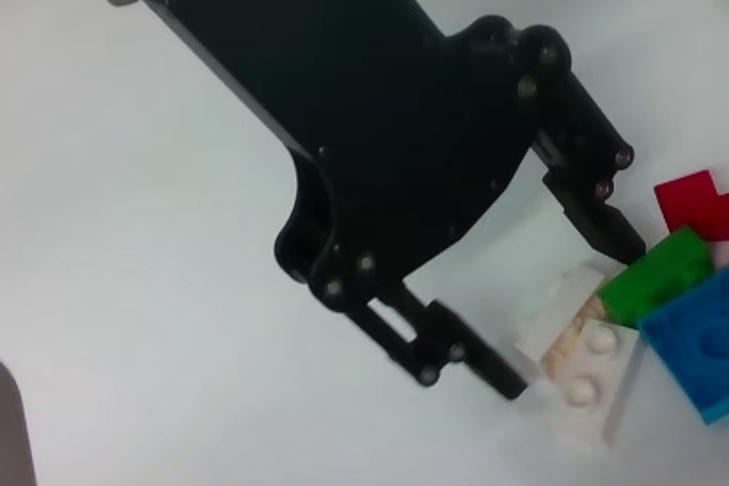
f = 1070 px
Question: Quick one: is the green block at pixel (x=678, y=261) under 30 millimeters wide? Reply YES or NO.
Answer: YES.

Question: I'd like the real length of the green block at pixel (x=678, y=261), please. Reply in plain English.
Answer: close to 32 millimeters

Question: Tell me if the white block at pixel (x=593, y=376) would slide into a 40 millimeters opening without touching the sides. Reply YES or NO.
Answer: YES.

